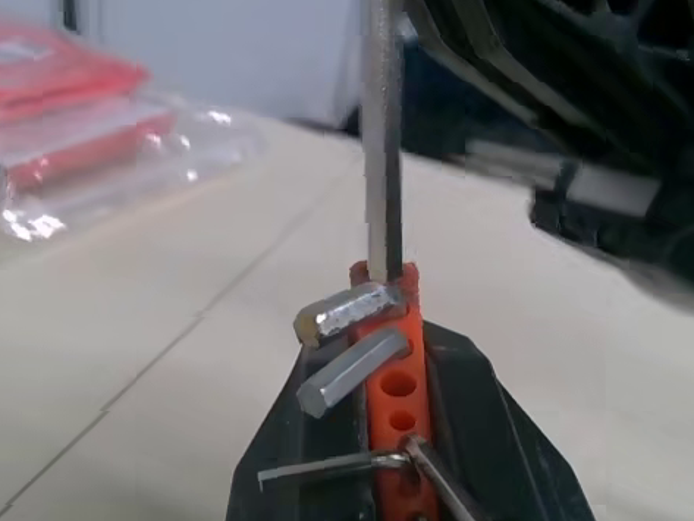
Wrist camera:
1. Can you tell how far the hex key holder near (396,411) is from the camera?
Around 2.7 inches
2. Along the viewing direction, how far away is the spot at pixel (643,115)?
Around 3.5 inches
3. Distance, the spot at pixel (104,5) to the hex key holder near (396,411)?
Around 39.7 inches
4. depth of the spot at pixel (405,348)
Around 2.9 inches
5. Measure how much further back the spot at pixel (169,153) is relative to the spot at pixel (373,467).
Around 14.2 inches
6. The spot at pixel (135,342) and the spot at pixel (104,5): which is further from the camera?
The spot at pixel (104,5)
